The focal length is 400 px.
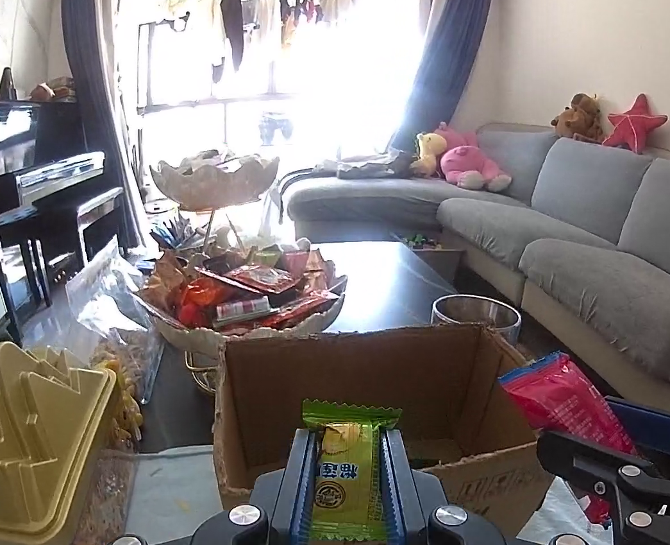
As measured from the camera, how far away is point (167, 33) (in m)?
3.222

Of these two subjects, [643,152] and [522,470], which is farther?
[643,152]

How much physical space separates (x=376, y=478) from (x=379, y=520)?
1.3 centimetres

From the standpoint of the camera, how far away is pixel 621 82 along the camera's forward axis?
5.049 ft

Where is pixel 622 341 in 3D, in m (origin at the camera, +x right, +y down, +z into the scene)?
(0.738, 0.145, 0.806)

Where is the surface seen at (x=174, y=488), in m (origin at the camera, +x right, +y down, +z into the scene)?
(-0.162, 0.205, 0.321)

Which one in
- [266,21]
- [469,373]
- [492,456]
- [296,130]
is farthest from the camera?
[296,130]

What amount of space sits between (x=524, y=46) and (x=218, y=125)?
299.9 cm

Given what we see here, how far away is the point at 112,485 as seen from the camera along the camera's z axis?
273mm

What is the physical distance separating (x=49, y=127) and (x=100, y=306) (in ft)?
7.421

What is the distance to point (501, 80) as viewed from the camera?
256.7cm

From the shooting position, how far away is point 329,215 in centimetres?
191.9

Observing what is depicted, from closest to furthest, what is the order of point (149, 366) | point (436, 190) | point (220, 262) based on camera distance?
point (149, 366) < point (220, 262) < point (436, 190)

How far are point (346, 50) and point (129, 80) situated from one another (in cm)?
216.2

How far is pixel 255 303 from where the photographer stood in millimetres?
474

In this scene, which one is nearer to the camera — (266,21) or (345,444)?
(345,444)

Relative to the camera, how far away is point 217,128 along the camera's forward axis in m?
3.890

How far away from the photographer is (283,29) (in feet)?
9.450

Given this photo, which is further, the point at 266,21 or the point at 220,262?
the point at 266,21

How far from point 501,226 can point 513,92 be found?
1.657m

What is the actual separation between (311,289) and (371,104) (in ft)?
11.816

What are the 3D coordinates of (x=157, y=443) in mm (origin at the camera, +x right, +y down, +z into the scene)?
(-204, 185, 382)

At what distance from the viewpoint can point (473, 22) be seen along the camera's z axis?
239.1cm
